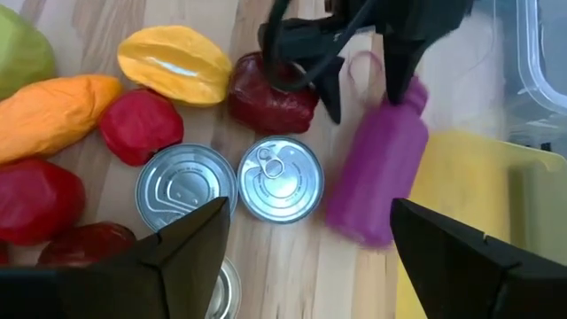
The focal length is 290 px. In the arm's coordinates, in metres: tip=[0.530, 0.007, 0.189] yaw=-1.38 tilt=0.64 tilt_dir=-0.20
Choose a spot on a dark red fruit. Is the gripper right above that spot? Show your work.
Dark red fruit: pixel (275, 98)
Spot straight below the gripper: (241, 219)
Offset right in the image ≈ 0.018 m
Offset up in the image ≈ 0.104 m
Image right, in the arm's axes = (cos(yaw), sin(yaw)) = (cos(-1.38), sin(-1.38)) = (0.190, -0.982)
Image up, in the arm's axes = (-sin(yaw), cos(yaw)) = (0.982, 0.190)
Move = offset right × image right + offset up × image up = 0.018 × (0.190, -0.982) + 0.104 × (0.982, 0.190) = (0.106, 0.002) m
New position = tip + move = (0.530, 0.007) + (0.106, 0.002) = (0.636, 0.009) m
Distance to move = √(0.106² + 0.002²) = 0.106 m
Lined up (within 0.02 m)? 0.106 ≥ 0.02, so no
